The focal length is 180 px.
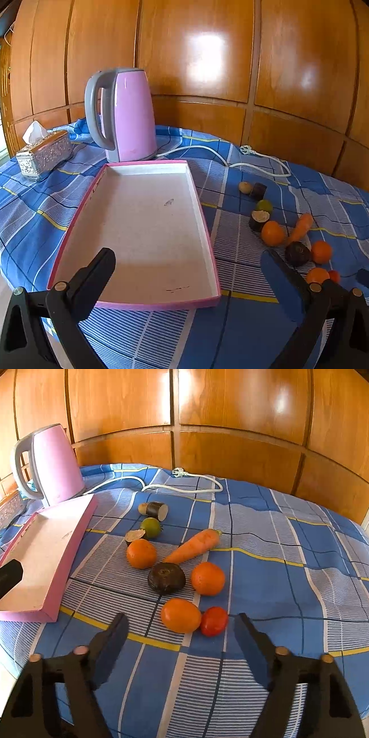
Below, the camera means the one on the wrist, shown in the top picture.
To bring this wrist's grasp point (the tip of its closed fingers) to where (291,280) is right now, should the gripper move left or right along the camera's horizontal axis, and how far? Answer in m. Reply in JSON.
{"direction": "right", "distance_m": 0.052}

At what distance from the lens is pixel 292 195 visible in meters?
0.353

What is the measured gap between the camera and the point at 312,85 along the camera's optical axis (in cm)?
37.0

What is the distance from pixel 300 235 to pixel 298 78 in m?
0.466

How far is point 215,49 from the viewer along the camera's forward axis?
1.339 ft

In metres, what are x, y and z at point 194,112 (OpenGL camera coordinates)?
(0.033, 0.236, -0.531)

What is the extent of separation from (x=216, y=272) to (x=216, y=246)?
0.070 metres

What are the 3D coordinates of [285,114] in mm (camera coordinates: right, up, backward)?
(318, 228, -453)

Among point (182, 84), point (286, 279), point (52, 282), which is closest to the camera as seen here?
point (286, 279)

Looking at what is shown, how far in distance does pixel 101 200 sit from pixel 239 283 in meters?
0.261

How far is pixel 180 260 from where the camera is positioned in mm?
203

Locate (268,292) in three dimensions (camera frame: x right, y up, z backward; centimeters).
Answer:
(10.2, -12.9, -16.5)

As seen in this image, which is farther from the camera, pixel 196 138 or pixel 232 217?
pixel 196 138

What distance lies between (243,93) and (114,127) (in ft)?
1.254

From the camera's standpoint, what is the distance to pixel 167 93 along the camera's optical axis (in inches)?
20.40

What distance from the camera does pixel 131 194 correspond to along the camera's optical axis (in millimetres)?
315

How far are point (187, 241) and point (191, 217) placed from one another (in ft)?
0.167

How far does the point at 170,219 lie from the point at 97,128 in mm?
238

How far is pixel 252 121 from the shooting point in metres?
0.501

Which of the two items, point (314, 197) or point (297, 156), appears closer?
point (314, 197)

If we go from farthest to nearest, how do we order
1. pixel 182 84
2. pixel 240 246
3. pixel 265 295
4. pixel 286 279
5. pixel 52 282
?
pixel 182 84, pixel 240 246, pixel 265 295, pixel 52 282, pixel 286 279

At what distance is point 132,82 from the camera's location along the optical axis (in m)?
0.327

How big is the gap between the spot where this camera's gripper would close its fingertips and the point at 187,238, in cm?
11.0

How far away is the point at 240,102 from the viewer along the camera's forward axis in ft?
1.586

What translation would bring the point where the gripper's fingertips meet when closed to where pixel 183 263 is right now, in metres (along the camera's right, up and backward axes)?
(-0.003, -0.052, -0.071)

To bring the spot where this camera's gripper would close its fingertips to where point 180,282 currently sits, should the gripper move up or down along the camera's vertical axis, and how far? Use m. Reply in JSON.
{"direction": "down", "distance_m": 0.066}

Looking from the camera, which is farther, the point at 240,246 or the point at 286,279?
the point at 240,246
